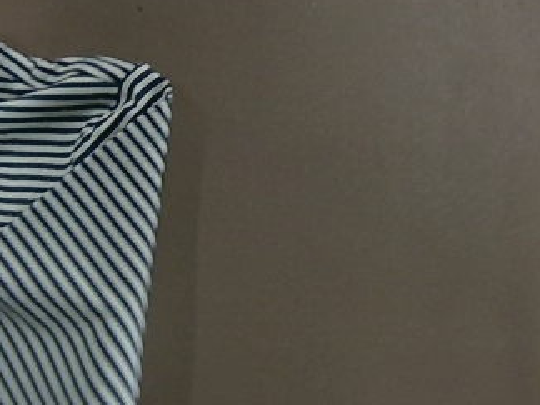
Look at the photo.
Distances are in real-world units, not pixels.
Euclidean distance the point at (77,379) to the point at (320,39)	20cm
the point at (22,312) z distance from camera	35cm
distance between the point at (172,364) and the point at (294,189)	10cm
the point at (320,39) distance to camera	38cm
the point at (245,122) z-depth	37cm
